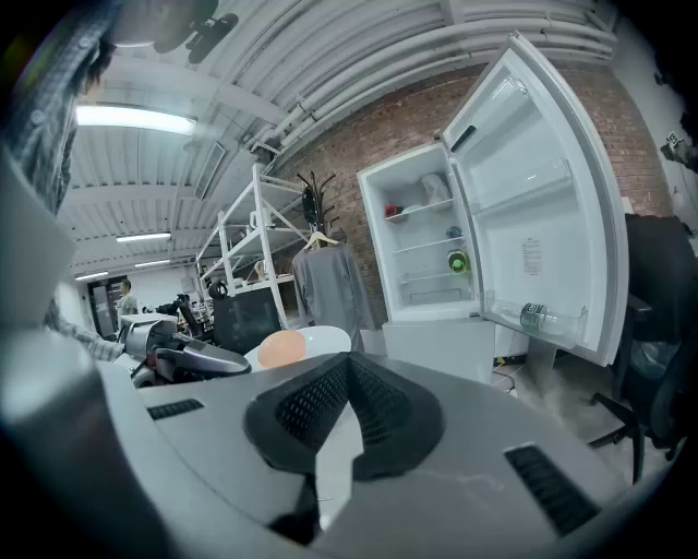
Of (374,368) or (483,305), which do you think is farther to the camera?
(483,305)

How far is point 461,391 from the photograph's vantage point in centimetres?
5.5

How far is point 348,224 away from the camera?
60.04 inches

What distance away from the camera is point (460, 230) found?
0.785 m

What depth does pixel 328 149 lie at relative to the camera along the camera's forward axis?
1493 mm

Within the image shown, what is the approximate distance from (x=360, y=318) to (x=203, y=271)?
3.841 meters

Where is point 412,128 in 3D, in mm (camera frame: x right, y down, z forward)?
(511, -1200, 1026)

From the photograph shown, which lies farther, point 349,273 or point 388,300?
point 349,273

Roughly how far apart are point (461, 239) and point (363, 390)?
3.305 ft

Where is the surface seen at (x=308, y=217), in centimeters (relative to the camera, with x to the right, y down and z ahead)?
(-31.2, -43.4, 117.5)

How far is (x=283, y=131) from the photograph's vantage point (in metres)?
1.390

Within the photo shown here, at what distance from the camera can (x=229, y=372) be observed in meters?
0.140

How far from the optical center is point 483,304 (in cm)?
54.3

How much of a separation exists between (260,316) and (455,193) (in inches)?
60.85

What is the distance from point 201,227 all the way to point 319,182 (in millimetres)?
3460

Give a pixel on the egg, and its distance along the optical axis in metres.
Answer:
(281,348), 0.162 metres

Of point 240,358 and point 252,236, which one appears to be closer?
point 240,358

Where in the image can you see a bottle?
(532, 317)

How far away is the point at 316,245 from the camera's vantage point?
44.86 inches
